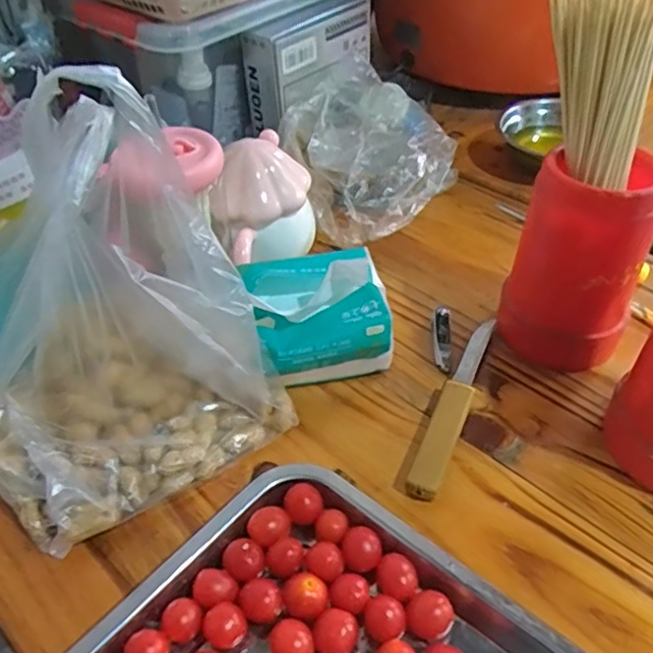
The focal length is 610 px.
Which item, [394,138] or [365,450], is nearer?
[365,450]

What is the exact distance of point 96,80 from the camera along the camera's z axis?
0.312 meters

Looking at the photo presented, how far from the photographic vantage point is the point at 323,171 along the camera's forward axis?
60.0cm

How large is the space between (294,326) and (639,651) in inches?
11.47

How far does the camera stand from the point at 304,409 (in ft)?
1.486

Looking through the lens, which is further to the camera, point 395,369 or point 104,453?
point 395,369

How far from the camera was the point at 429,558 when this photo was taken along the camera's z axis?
0.351m

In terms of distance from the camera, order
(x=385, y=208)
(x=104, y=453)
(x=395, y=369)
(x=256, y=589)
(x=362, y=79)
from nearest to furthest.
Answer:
(x=256, y=589) < (x=104, y=453) < (x=395, y=369) < (x=385, y=208) < (x=362, y=79)

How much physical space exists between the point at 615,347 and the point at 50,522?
423 millimetres

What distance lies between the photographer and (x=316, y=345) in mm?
432

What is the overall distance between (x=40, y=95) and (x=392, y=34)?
2.031ft

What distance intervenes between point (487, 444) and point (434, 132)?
1.118 ft

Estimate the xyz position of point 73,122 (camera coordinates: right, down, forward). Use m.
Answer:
(-0.140, -0.113, 0.336)

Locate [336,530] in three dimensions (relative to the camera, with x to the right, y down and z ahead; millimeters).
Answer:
(6, 123, 363)

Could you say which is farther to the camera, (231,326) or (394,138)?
(394,138)

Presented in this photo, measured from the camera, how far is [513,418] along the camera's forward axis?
1.450ft

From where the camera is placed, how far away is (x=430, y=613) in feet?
1.068

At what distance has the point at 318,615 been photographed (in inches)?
13.04

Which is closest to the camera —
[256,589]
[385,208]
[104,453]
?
[256,589]

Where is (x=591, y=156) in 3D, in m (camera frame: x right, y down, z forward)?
(0.175, -0.112, 0.403)

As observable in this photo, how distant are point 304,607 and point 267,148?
384 millimetres

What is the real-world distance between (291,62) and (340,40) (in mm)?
73

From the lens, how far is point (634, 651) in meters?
0.326
